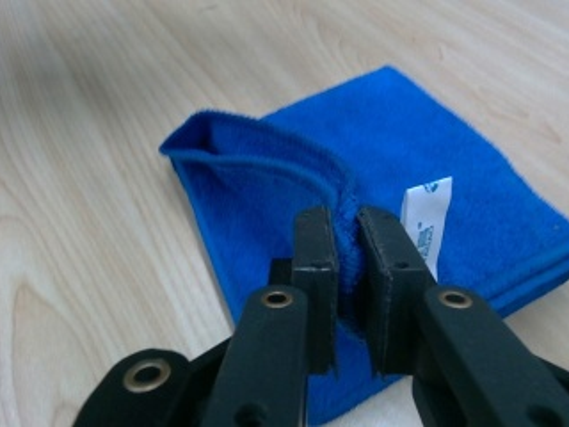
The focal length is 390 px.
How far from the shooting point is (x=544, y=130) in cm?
22.5

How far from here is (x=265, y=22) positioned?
0.989 feet

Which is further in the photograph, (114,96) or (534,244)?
(114,96)

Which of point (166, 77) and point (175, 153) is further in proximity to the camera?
point (166, 77)

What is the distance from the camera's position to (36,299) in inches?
6.55

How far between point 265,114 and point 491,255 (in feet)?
0.49

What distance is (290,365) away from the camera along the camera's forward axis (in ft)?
0.17

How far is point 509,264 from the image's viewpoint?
14.3 centimetres

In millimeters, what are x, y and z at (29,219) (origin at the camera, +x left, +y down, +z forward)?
(121, 3, 191)

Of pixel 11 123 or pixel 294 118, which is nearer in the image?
pixel 294 118

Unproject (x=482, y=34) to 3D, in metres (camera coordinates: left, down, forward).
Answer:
(-0.155, -0.140, 0.291)

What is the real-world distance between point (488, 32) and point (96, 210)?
30.6 cm

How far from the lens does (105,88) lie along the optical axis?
0.829ft

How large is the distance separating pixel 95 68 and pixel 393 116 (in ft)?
0.66

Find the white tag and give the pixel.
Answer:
[425, 221]

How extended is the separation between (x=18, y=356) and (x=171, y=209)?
83 mm

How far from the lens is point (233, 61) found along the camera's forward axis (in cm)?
26.9

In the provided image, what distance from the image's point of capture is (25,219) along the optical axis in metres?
0.19
